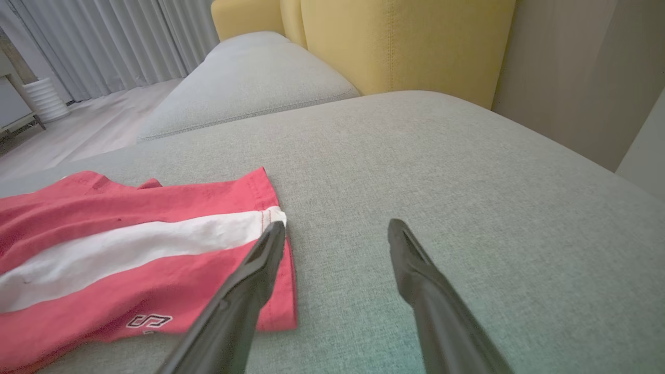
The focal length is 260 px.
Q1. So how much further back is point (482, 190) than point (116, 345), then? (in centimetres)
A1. Point (482, 190) is farther from the camera than point (116, 345) by 6.5cm.

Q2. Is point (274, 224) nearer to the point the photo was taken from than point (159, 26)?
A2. Yep

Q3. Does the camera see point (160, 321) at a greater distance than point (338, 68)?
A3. Nope

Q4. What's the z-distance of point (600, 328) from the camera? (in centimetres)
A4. In camera coordinates, point (600, 328) has a depth of 12.8cm.

